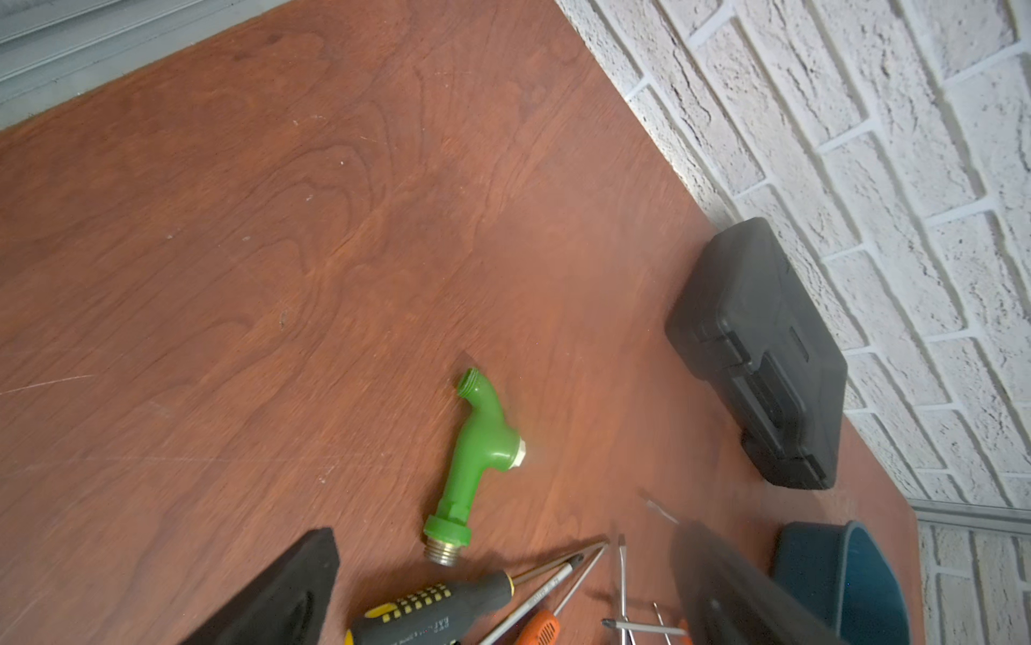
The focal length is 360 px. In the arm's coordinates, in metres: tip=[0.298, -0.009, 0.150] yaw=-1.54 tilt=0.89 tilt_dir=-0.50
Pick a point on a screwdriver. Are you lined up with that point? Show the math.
Screwdriver: pixel (435, 614)
Spot straight below the gripper: (381, 480)
Gap right in the image ~ 0.028 m
Gap up in the image ~ -0.063 m
Image right, in the arm's axes = (cos(yaw), sin(yaw)) = (cos(-1.54), sin(-1.54)) = (0.031, -1.000)
Image up, in the arm's axes = (-sin(yaw), cos(yaw)) = (1.000, 0.031)
Move = gap right * image right + gap up * image up = 0.028 * (0.031, -1.000) + (-0.063) * (1.000, 0.031) = (-0.062, -0.030) m
Goal = tip + move = (0.298, -0.009) + (-0.062, -0.030) = (0.236, -0.039) m
Distance to move = sqrt((-0.062)**2 + (-0.030)**2) = 0.069 m
Lined up (within 0.02 m)? 0.069 >= 0.02, so no
